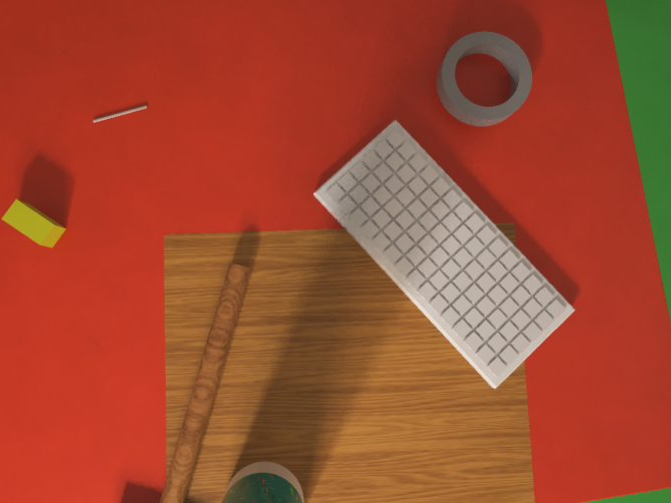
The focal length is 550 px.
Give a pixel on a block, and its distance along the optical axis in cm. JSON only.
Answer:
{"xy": [33, 224], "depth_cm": 57.9}

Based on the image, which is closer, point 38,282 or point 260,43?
point 38,282

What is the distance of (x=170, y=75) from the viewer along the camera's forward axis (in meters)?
0.638

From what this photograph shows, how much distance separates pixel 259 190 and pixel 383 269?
0.171 metres

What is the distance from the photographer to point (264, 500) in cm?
48.5

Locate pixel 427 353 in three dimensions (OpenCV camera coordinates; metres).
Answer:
(0.106, 0.117, 0.630)

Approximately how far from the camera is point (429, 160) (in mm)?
638

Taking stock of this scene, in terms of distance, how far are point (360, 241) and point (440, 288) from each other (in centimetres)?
10.5

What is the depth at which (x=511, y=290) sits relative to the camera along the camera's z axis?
62.7 cm

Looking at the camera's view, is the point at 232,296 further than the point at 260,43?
No

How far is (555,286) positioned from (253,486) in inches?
15.91

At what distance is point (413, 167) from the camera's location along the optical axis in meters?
0.633

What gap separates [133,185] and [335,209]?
234mm

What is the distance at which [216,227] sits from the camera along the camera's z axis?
0.625 m

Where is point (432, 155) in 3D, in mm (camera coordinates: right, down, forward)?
(115, -114, 654)

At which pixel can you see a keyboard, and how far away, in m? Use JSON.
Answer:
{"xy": [444, 253], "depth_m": 0.625}

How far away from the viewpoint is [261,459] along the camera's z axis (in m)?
0.604

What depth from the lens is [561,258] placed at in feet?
2.144
